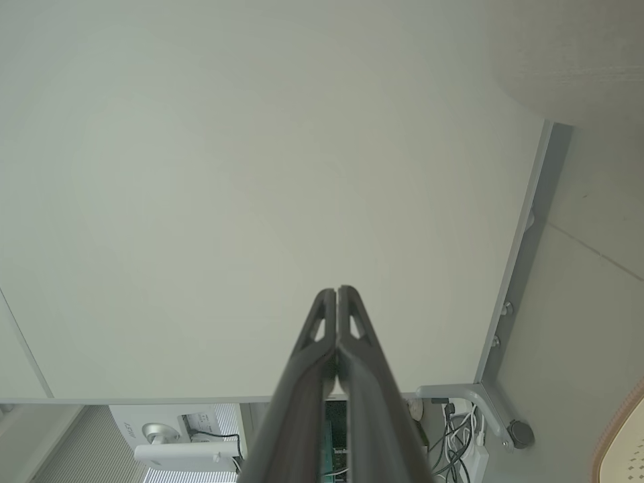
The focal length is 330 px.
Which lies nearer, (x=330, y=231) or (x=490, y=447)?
(x=330, y=231)

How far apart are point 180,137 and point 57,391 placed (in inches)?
29.04

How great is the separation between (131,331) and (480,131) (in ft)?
2.850

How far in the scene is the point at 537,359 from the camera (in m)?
0.720

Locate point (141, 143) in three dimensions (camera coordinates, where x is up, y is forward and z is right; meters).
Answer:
(0.179, 0.611, -0.332)

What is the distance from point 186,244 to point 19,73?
0.397m

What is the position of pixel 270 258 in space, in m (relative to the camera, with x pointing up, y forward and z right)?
(-0.038, 0.715, -0.111)

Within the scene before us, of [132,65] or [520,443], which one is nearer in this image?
[132,65]

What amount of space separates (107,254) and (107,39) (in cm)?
40.1

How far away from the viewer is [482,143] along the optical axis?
638 millimetres

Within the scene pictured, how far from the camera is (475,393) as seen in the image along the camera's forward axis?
0.850 metres

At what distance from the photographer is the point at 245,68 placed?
1.887 ft

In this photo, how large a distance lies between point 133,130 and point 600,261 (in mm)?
858

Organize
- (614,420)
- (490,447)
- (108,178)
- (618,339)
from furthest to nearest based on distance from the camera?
(490,447), (108,178), (618,339), (614,420)

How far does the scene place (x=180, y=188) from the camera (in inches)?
25.52

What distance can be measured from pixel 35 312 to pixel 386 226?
795 millimetres

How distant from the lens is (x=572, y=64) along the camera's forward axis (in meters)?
0.239

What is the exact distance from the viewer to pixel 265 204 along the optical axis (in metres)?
0.670

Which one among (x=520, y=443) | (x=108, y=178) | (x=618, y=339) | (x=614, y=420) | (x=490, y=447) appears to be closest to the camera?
(x=614, y=420)

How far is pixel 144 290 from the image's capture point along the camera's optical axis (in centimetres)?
73.0

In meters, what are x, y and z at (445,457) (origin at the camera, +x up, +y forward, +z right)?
(-0.817, 1.219, 0.465)

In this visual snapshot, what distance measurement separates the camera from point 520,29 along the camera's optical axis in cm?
27.1

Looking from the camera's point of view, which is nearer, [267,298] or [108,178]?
[108,178]
